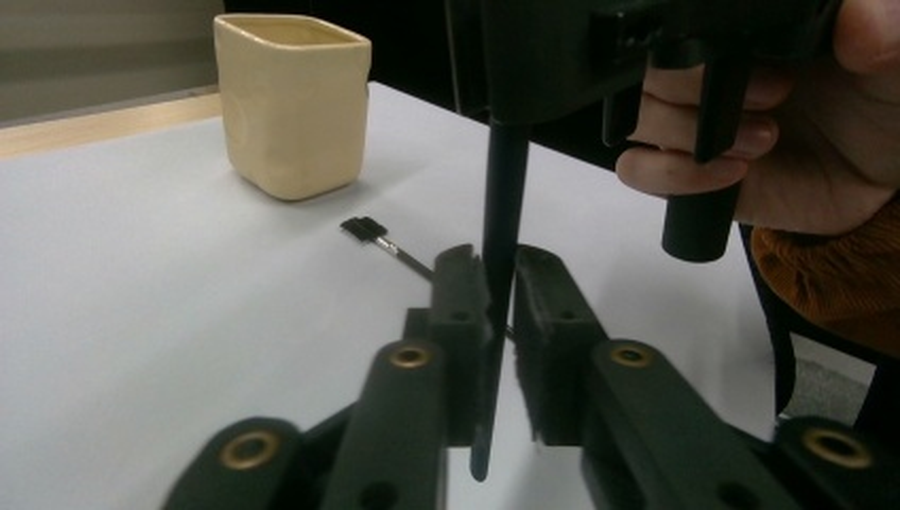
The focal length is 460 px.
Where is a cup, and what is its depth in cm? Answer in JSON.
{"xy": [296, 62], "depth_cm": 27.6}
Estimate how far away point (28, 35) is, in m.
1.156
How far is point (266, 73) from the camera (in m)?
0.281
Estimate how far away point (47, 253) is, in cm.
25.3
